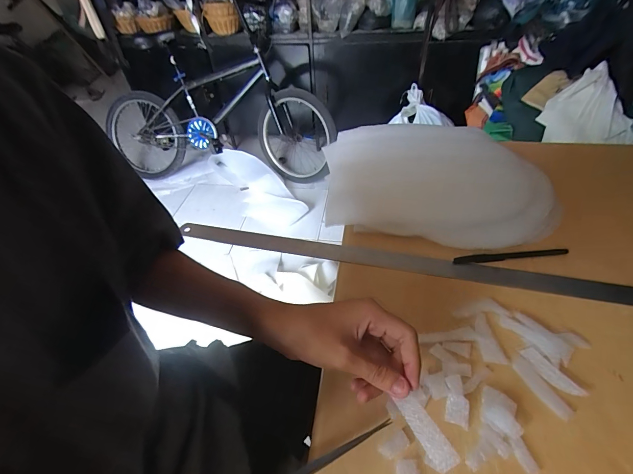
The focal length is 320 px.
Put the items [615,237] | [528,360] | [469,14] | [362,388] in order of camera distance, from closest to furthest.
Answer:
[362,388] → [528,360] → [615,237] → [469,14]

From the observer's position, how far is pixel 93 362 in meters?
0.232

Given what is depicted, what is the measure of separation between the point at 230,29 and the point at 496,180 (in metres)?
1.571

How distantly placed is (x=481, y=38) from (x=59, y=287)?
184.3 cm

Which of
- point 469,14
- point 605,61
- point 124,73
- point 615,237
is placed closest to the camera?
point 615,237

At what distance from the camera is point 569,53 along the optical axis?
1051 millimetres

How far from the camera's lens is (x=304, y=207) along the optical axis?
5.317 ft

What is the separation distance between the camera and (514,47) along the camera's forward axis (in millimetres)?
1385

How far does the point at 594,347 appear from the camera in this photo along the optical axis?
32.9 cm

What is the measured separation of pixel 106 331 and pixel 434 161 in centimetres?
48.1

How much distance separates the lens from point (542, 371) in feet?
1.030

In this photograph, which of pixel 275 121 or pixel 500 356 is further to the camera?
pixel 275 121

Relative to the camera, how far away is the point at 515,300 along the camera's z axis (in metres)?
0.376

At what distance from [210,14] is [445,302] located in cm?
172.8

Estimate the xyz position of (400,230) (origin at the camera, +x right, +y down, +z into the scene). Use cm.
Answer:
(11.8, -0.9, 44.9)

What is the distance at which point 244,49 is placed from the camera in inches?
62.82

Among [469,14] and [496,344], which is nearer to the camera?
[496,344]

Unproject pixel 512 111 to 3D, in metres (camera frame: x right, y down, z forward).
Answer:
(0.704, -0.450, 1.144)

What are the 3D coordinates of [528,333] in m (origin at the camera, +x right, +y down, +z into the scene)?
(0.225, 0.102, 0.339)

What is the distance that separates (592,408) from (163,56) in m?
2.015

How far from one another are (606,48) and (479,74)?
20.87 inches

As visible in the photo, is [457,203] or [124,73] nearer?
[457,203]

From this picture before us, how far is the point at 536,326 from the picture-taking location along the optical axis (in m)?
0.343
